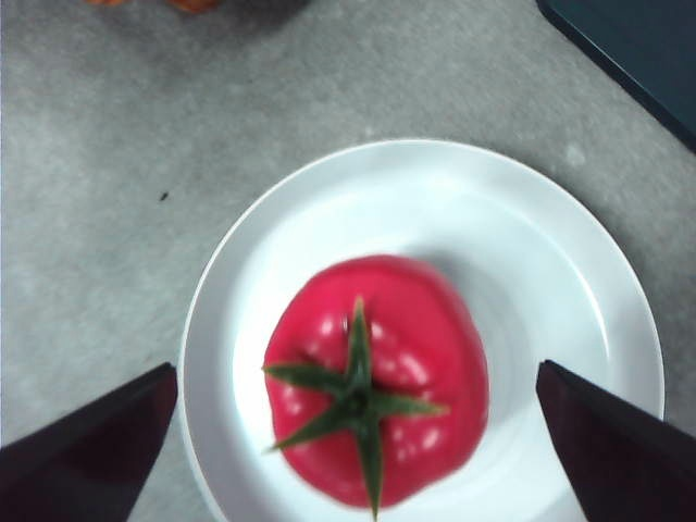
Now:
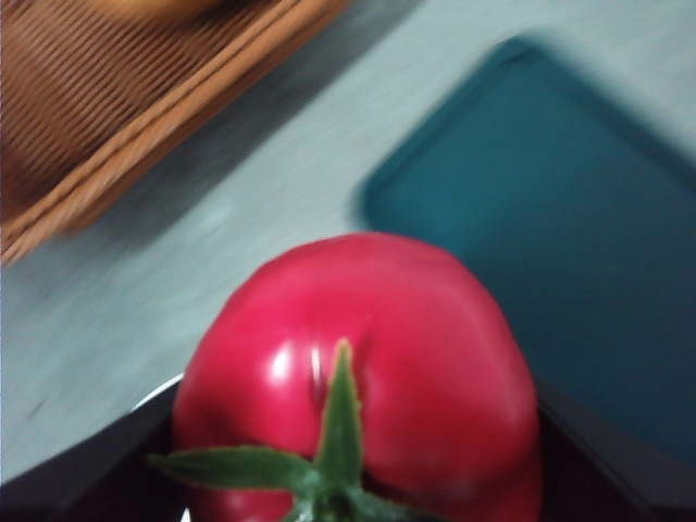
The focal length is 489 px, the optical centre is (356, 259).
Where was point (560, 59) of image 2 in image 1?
out of view
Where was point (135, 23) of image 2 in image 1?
out of view
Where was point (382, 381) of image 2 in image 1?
moved
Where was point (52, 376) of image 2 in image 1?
[182, 162]
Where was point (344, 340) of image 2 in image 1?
moved
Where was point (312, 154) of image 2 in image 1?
out of view
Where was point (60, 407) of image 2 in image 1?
[189, 194]
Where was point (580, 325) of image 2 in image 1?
out of view
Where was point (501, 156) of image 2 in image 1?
out of view
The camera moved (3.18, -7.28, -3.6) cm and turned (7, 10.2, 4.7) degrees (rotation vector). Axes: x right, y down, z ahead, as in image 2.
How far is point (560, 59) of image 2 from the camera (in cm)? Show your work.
In image 1: out of view, so can't triangulate
Estimated depth ≈ 29.2 cm
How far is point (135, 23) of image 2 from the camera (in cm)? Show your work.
In image 1: out of view, so can't triangulate
Estimated depth ≈ 29.2 cm
